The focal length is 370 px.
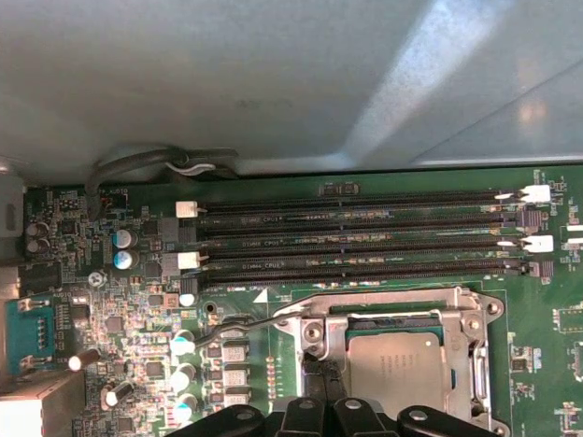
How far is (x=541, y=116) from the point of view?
0.096m

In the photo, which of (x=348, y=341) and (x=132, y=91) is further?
(x=348, y=341)

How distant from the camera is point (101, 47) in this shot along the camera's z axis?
62 mm

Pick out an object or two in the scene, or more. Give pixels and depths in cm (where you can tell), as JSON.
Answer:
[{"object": "cpu cover", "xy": [406, 319], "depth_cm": 15.9}, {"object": "thin wire locking lever", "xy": [248, 327]}]

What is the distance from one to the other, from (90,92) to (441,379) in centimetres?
16.3

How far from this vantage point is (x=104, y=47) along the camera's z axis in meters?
0.062

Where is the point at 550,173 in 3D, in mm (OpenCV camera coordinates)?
(118, -21, 166)

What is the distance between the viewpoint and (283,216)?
0.535 feet

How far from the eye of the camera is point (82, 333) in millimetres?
164

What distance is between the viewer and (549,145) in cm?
13.3

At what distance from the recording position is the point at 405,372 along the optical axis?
0.507 ft

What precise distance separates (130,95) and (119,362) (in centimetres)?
12.9

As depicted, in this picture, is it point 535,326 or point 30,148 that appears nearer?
point 30,148

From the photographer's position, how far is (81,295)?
0.164m

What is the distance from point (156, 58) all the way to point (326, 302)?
0.401 ft

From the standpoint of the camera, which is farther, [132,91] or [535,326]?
[535,326]

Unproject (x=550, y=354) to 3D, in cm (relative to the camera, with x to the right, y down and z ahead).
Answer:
(11.7, 6.1, 16.3)

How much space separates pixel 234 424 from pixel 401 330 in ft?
0.281
